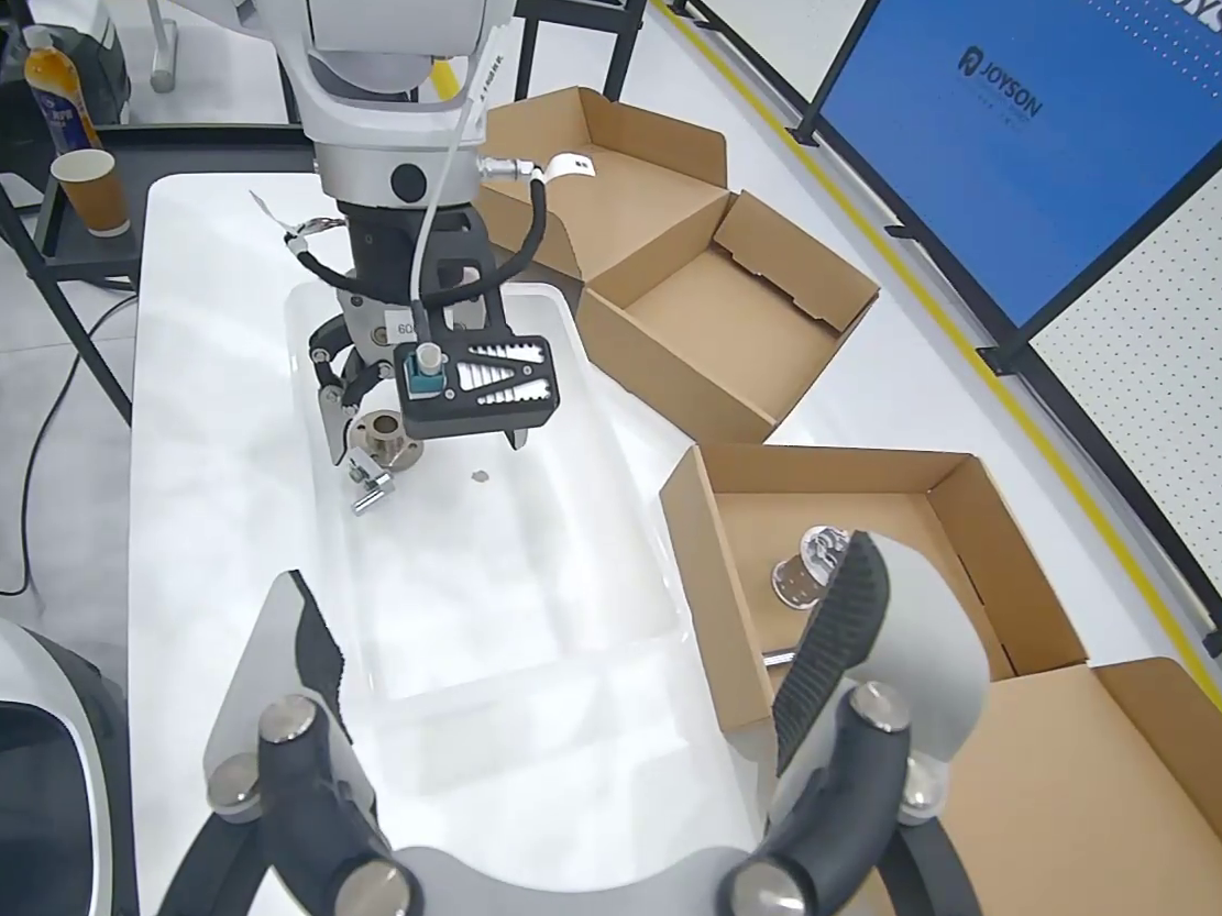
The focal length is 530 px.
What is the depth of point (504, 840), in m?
0.300
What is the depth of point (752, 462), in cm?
45.8
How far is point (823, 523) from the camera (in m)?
0.488
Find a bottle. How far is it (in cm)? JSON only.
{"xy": [55, 90], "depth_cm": 64.4}
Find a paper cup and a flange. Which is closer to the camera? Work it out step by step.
Paper cup: at (88, 189), depth ≈ 65.2 cm
Flange: at (384, 429), depth ≈ 40.7 cm
Compare the depths: 40.7 < 65.2
Closer: flange
